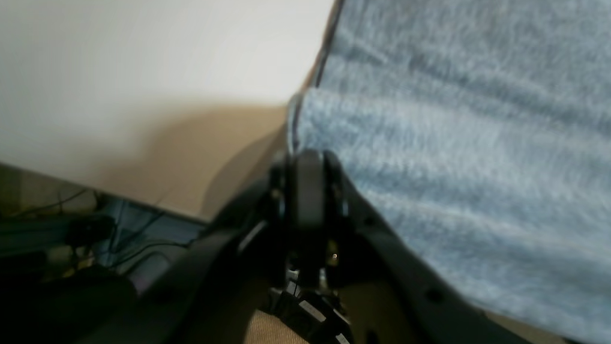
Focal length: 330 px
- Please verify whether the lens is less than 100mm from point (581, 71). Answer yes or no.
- no
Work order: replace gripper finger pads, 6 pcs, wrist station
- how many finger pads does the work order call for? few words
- 6 pcs
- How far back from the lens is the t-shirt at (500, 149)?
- 207mm
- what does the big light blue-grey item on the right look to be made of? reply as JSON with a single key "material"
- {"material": "fabric"}
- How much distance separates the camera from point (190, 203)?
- 197mm
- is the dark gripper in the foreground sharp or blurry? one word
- Blurry
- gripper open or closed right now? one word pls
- Closed
